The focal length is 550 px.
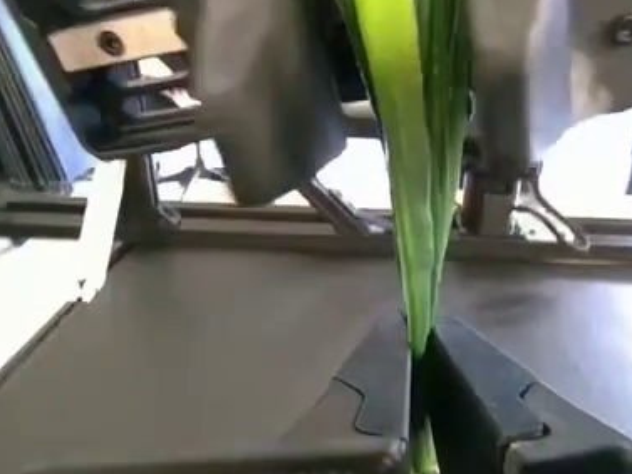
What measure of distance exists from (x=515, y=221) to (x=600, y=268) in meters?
0.099

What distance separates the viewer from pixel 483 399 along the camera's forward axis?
6.7cm

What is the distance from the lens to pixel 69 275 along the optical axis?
0.528 m

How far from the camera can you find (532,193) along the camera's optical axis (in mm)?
579

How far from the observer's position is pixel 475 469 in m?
0.069

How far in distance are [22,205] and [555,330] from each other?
22.65 inches

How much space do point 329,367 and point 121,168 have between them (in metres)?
0.296

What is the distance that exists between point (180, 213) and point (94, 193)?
10.5 cm

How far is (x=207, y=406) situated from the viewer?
1.204 feet

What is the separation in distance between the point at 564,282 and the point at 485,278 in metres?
0.076

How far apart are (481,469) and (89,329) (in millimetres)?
434

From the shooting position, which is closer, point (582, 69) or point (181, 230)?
point (582, 69)

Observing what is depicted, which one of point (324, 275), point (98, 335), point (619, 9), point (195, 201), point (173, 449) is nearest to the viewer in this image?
point (619, 9)

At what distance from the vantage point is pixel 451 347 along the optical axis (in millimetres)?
84

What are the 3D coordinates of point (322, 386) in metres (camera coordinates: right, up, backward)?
(0.006, -0.104, -0.380)

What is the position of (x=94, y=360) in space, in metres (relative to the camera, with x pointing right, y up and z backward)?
(-0.159, -0.090, -0.414)

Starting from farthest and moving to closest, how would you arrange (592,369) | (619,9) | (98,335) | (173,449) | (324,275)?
(324,275) → (98,335) → (592,369) → (173,449) → (619,9)

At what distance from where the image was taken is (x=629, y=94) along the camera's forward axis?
3.41 inches

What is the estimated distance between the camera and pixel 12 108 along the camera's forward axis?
2.697 metres

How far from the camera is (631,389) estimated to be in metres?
0.362

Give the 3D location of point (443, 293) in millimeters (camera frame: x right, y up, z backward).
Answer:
(117, -52, -487)

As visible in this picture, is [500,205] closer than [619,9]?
No
